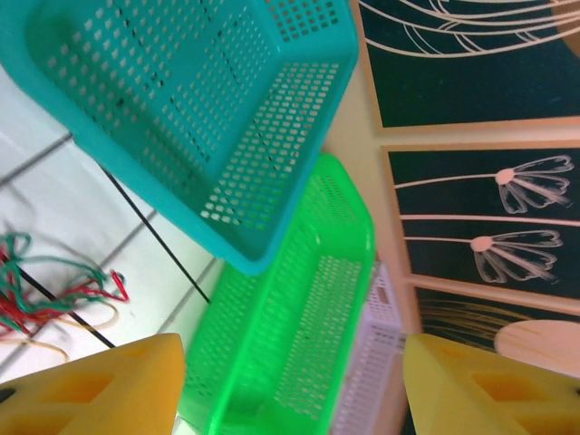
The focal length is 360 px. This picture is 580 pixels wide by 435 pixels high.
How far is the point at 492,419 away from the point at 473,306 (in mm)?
784

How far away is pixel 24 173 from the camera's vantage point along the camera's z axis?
25.8cm

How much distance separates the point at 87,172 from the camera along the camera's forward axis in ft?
0.972

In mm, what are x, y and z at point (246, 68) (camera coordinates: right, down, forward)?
(-51, -188, 443)

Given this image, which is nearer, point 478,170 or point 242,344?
point 242,344

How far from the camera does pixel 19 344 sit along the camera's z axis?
0.265 meters

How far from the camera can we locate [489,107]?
45.6 centimetres

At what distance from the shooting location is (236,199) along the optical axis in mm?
381

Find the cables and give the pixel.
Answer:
(56, 292)

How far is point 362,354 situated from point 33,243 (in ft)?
2.387

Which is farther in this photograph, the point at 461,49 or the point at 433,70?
the point at 433,70

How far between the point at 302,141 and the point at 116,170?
0.232 m

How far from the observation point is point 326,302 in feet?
1.903

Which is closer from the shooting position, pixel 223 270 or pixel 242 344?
pixel 242 344

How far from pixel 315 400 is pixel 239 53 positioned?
478 millimetres

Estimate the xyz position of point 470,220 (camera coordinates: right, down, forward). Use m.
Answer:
(0.304, 0.002, 0.593)

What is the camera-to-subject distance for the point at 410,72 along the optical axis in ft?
1.545

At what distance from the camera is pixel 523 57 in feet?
1.321
